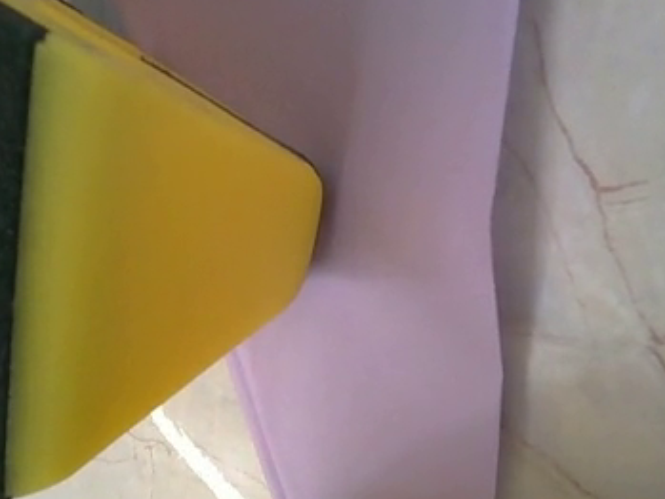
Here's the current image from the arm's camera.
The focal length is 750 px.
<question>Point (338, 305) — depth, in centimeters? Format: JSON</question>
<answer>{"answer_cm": 8.4}</answer>
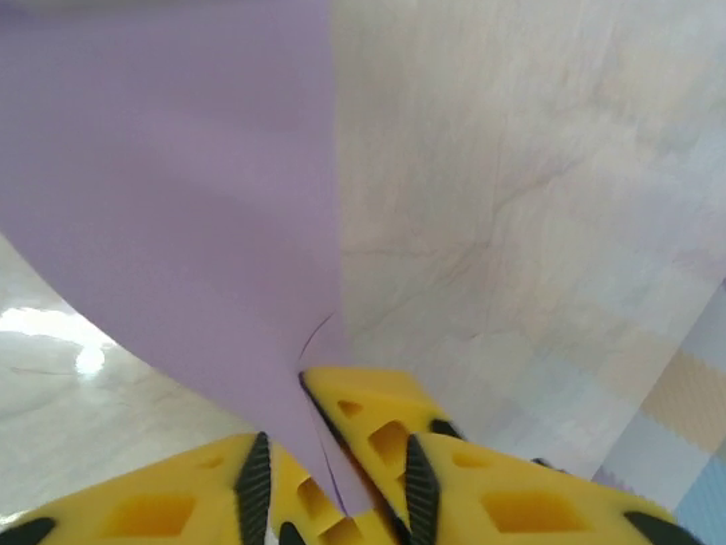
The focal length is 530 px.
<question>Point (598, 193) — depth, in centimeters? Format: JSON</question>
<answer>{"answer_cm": 28.3}</answer>
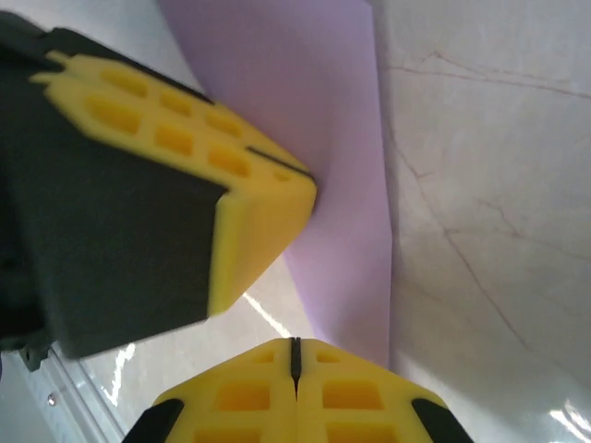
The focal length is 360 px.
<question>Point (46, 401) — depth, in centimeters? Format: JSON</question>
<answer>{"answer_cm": 30.1}</answer>
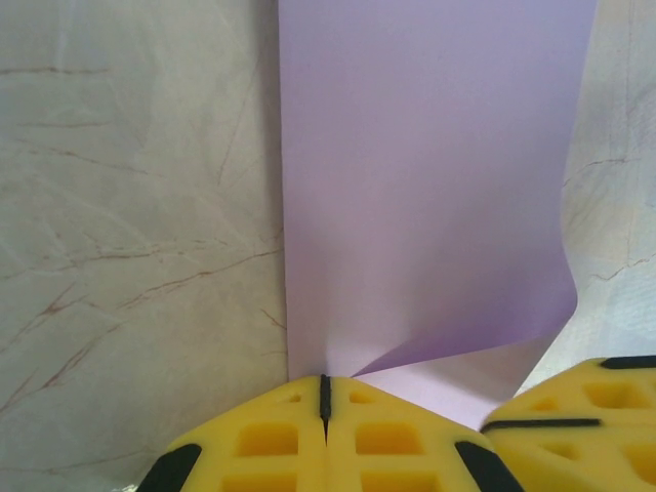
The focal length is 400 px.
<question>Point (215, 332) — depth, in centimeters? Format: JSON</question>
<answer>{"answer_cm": 7.4}</answer>
